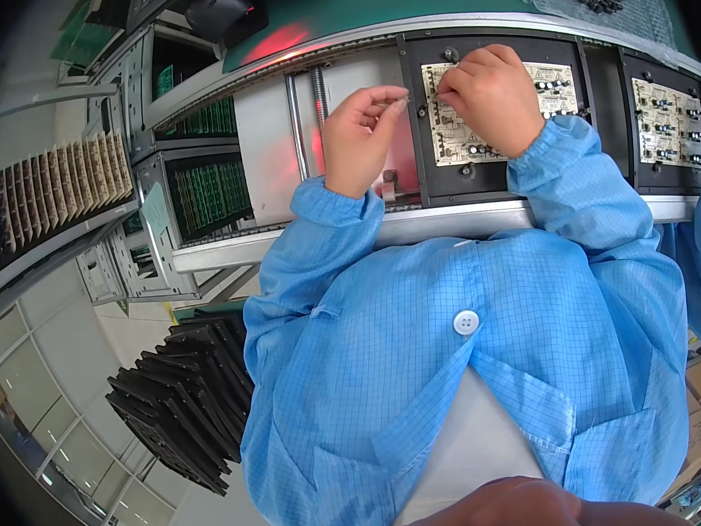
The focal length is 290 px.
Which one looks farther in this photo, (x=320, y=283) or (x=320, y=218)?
(x=320, y=283)

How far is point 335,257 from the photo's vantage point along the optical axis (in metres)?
0.352

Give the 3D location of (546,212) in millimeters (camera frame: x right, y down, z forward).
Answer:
(224, -59, 277)

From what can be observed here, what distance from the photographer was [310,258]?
1.156 feet

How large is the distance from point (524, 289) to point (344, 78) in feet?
1.406

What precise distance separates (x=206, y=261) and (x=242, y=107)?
0.288 meters

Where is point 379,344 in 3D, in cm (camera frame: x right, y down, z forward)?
(2.2, 6.6, 22.9)

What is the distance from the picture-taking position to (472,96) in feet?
0.737

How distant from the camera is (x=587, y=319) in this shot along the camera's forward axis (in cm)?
16.6

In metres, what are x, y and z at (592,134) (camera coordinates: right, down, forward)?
(0.243, -0.136, 0.199)

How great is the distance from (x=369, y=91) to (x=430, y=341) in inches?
9.78

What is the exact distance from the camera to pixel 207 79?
0.344 m

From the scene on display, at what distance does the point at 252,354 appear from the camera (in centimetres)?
38.6

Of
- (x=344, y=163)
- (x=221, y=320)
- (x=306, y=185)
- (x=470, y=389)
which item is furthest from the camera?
(x=221, y=320)

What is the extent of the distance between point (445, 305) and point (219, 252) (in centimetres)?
39.2

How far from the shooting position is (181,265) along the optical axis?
1.634 ft

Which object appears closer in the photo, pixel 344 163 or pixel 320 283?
pixel 344 163

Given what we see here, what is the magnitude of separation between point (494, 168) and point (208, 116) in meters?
0.688

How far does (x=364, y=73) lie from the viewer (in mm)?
409

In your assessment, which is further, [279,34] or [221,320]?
[221,320]

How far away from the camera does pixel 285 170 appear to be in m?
0.490

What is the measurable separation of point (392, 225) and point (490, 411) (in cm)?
25.8

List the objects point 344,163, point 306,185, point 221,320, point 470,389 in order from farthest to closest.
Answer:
1. point 221,320
2. point 306,185
3. point 344,163
4. point 470,389
